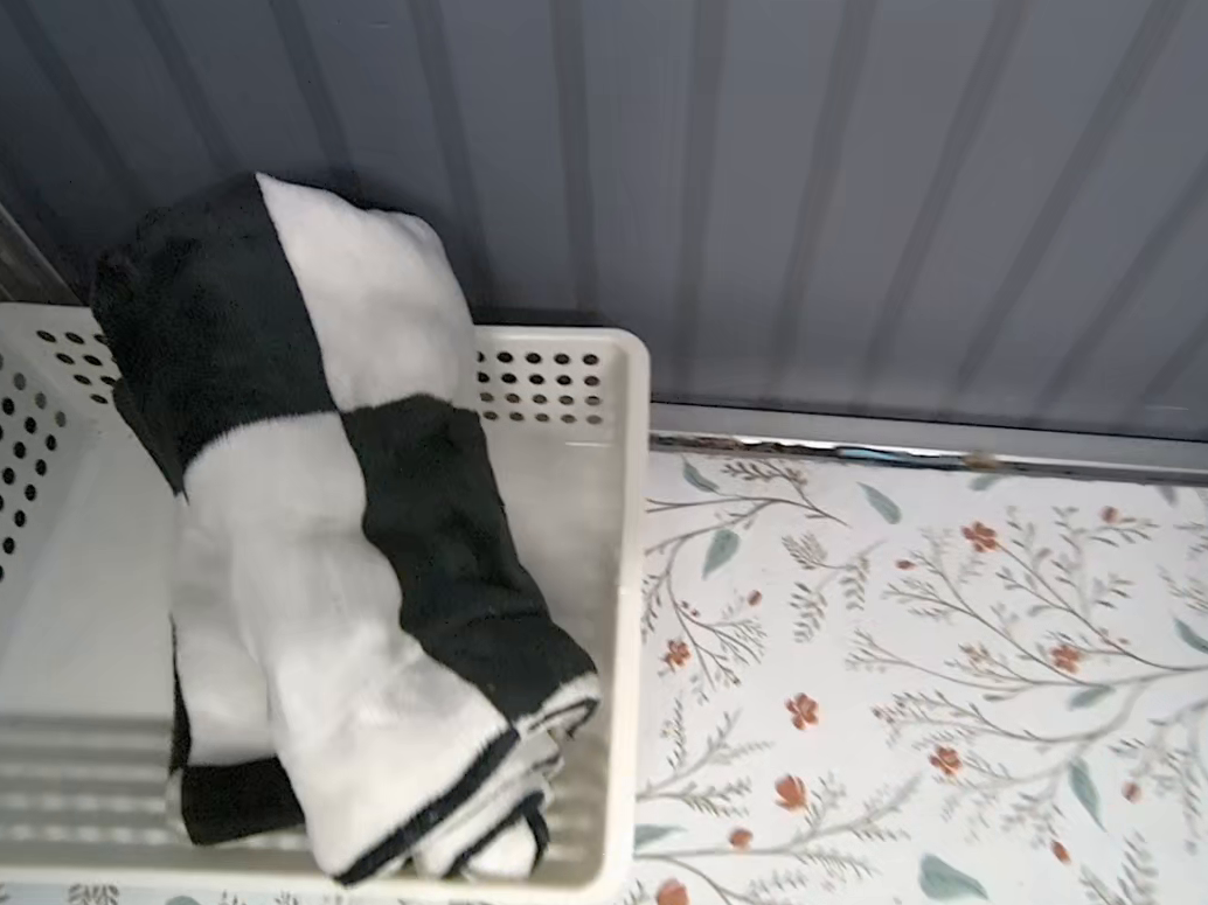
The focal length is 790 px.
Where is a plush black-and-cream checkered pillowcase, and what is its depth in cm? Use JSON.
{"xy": [326, 551], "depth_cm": 27.3}
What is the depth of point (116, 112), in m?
0.350
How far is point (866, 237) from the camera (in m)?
0.386
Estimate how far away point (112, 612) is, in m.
0.412
